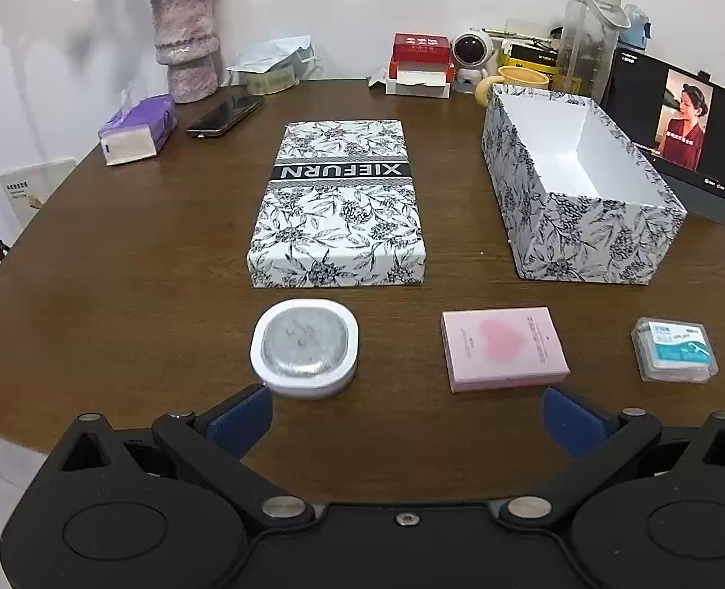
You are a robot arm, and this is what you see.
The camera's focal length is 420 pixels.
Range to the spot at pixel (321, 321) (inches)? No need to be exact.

12 inches

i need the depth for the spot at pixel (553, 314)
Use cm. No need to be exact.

35 centimeters

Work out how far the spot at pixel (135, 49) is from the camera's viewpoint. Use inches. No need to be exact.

28 inches

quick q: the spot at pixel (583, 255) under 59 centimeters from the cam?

Yes

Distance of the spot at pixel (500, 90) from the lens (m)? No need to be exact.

0.49 meters

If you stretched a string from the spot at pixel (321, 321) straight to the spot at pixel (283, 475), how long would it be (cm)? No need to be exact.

12 centimeters

